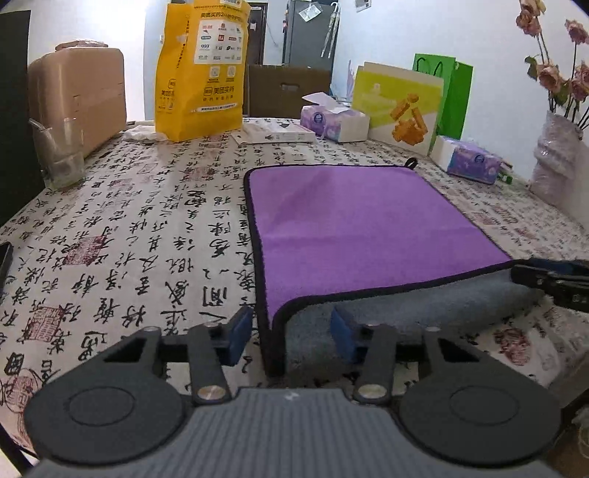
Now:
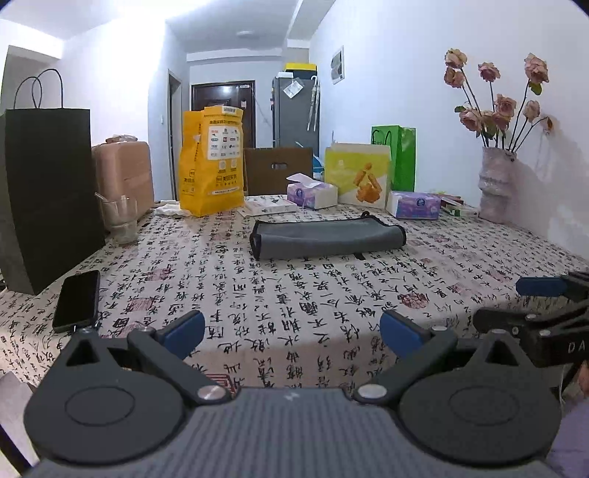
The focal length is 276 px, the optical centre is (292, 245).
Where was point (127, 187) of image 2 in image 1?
[77, 107]
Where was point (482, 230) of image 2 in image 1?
[540, 211]
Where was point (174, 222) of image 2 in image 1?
[142, 149]
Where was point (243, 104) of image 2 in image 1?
[252, 26]
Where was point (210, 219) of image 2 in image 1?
[191, 146]
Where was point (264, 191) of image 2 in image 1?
[269, 115]
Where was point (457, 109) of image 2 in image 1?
[527, 60]
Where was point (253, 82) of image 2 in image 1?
[265, 4]
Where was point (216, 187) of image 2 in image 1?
[203, 102]
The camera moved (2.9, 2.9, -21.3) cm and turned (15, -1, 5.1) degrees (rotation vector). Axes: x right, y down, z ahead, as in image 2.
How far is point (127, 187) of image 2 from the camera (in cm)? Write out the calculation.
Match in image 1: (77, 107)
Lens distortion: too large to triangulate
Depth ≈ 59.9 cm
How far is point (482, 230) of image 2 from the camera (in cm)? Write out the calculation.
Match in image 1: (540, 211)
Lens distortion: too large to triangulate
Depth ≈ 63.9 cm
